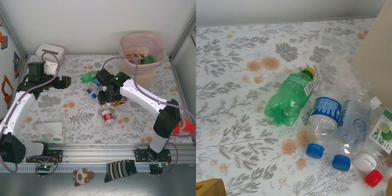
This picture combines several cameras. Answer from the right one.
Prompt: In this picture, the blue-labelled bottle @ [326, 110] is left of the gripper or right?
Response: Confirmed: right.

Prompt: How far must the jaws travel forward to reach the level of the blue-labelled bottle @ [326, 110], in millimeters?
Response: 259 mm or so.

